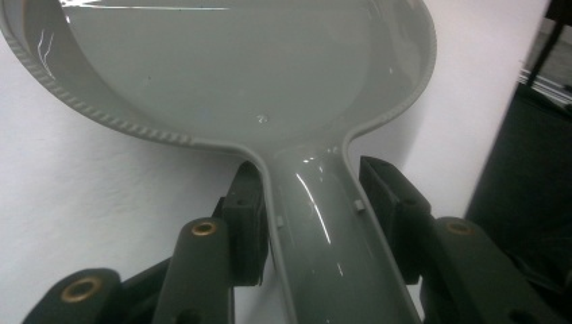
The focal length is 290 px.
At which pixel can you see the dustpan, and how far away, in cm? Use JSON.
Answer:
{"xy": [235, 66], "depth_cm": 14.5}

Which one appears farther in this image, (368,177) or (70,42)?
(70,42)

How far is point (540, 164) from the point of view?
11.61 inches

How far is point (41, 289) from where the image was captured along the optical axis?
11.8 cm

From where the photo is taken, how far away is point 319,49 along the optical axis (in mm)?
162

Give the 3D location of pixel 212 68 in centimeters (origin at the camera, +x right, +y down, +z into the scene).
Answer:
(-3.6, -4.6, 14.2)

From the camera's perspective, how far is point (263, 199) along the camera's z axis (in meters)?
0.084

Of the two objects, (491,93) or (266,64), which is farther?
(491,93)

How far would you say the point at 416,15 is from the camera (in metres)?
0.170

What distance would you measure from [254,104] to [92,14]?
107 millimetres

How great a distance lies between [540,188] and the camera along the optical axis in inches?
11.16

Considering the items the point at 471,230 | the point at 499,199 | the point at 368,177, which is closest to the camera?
the point at 471,230

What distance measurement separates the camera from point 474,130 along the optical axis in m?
0.168

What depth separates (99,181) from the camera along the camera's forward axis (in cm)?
14.1

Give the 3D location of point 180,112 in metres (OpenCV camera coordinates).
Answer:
(-0.043, -0.020, 0.118)

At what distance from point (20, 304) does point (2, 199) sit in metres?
0.050

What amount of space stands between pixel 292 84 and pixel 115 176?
9.7cm

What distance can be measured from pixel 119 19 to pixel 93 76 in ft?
0.161
